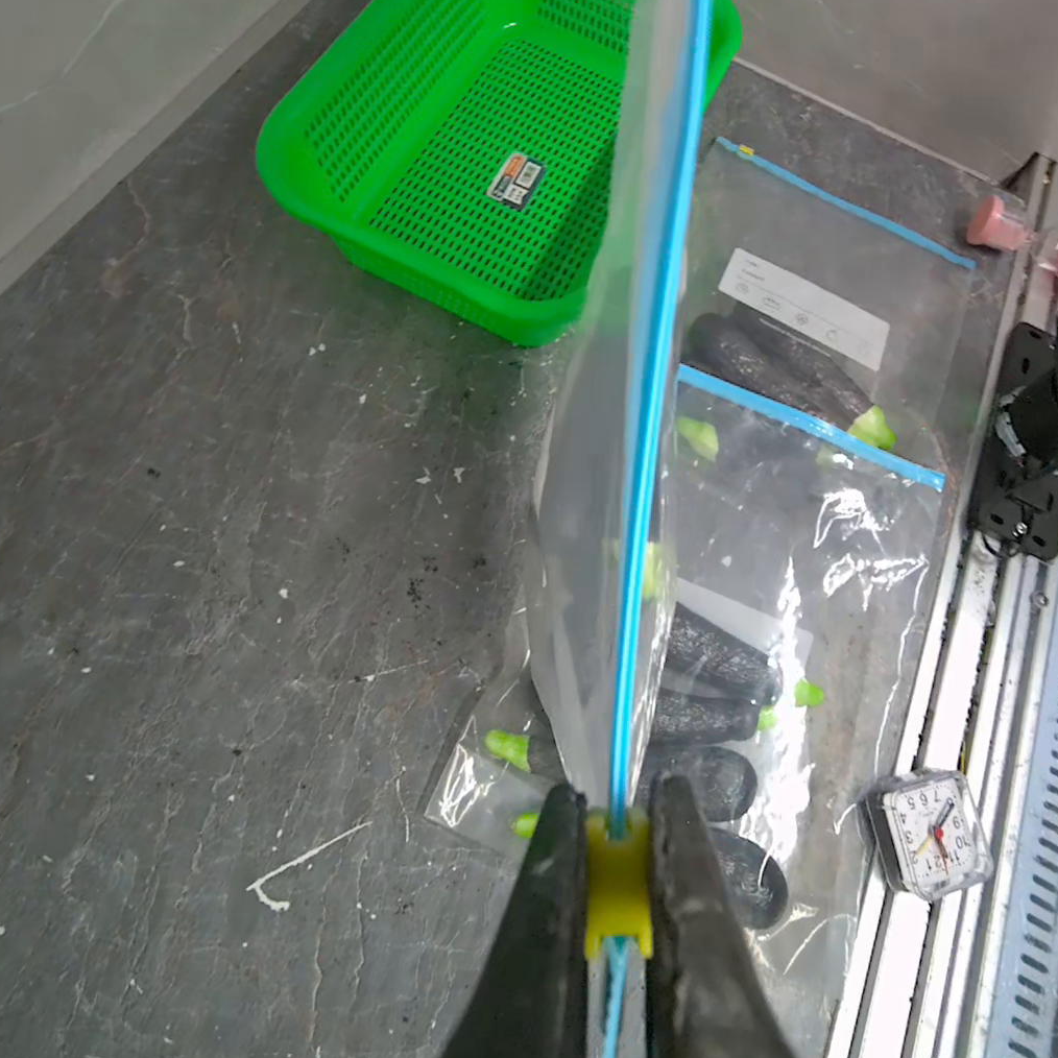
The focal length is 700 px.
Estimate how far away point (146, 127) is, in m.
0.584
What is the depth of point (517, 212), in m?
0.595
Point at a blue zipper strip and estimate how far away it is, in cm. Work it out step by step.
Pixel: (744, 151)
Endpoints: (717, 140), (974, 268)
Apparent span = √((974 - 717)² + (268 - 140)²) = 287 px
Actual span ≈ 26.7 cm
Depth = focal length × actual span / apparent span = 700 × 26.7 / 287 = 65.1 cm
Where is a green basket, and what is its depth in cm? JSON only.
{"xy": [473, 73], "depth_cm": 64.9}
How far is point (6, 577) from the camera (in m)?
0.434
